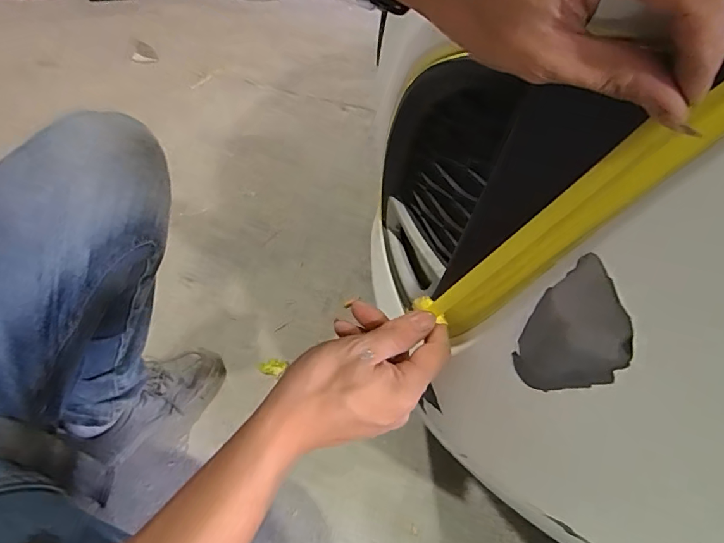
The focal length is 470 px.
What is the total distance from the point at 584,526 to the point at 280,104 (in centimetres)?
155.2

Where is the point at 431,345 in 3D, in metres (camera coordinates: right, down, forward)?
(0.049, 0.051, 0.324)

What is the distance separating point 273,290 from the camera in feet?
3.155

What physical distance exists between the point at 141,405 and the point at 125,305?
185 millimetres

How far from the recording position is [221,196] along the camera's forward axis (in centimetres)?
120.1

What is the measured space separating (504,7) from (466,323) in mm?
212

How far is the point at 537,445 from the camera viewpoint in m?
0.353

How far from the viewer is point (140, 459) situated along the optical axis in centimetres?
69.4

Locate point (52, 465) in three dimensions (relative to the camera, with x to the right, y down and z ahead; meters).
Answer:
(-0.233, 0.147, 0.380)

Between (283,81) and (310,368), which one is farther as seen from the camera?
(283,81)

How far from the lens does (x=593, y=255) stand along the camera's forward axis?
23.6 centimetres

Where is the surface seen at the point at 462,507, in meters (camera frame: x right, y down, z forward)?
(0.138, 0.322, 0.638)

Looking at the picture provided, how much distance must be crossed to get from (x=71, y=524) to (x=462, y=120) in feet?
1.236

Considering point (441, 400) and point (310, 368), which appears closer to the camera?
point (310, 368)

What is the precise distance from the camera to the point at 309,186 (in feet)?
4.064

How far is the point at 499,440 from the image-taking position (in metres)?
0.366

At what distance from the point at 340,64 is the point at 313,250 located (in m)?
1.171

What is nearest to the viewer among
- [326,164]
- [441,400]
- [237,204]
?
[441,400]

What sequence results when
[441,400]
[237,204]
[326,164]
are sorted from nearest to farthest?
[441,400]
[237,204]
[326,164]

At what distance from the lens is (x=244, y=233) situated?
3.579ft

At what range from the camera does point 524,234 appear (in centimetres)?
26.8

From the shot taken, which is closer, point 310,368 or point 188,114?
point 310,368

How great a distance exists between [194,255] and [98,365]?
47.6cm
